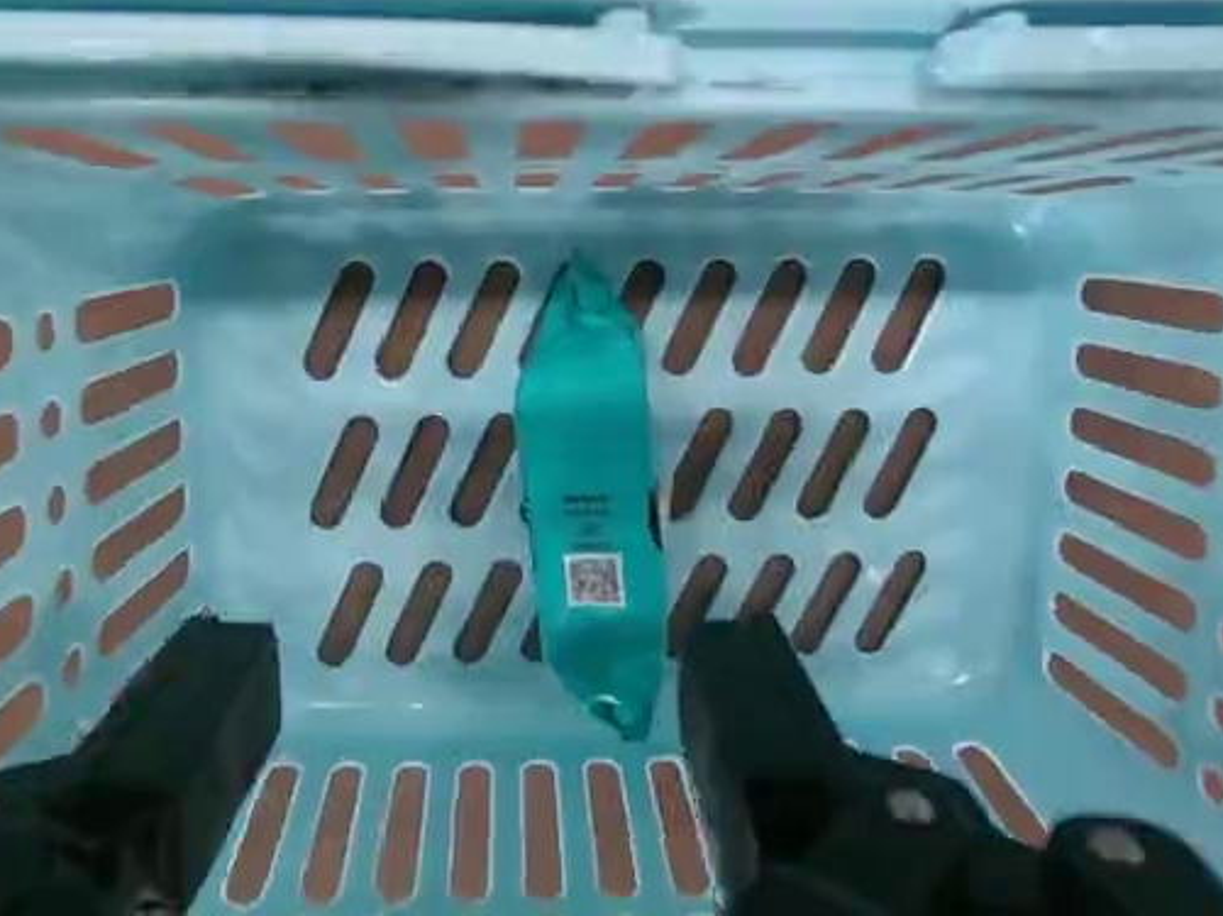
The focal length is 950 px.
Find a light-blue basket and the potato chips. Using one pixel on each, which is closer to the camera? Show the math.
Light-blue basket: at (247, 42), depth ~ 10.6 cm
Potato chips: at (584, 504), depth ~ 25.0 cm
Compare the depths: 10.6 < 25.0
Closer to the camera: light-blue basket
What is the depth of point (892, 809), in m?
0.091
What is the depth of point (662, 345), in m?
0.293
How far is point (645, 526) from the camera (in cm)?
24.9
